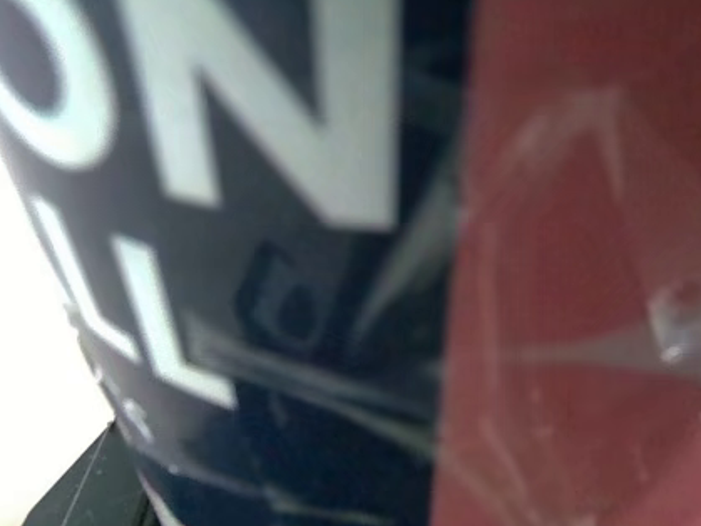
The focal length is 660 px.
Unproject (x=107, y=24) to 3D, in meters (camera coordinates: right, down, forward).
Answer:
(-0.013, -0.013, 0.036)

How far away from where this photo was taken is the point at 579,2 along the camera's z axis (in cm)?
3.2

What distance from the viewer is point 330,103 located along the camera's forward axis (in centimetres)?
3.5

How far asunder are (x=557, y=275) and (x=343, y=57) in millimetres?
17

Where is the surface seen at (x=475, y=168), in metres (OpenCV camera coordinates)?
(0.007, -0.005, 0.036)

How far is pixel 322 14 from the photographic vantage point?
3.3cm

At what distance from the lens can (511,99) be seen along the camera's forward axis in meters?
0.034

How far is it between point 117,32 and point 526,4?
0.021 metres

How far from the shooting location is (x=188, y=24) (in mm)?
35

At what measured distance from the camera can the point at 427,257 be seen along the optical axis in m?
0.039

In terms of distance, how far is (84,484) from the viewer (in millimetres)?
67

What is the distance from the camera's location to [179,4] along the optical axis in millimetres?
34

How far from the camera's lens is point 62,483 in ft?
0.221

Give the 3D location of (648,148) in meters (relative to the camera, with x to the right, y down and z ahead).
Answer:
(0.016, -0.006, 0.036)
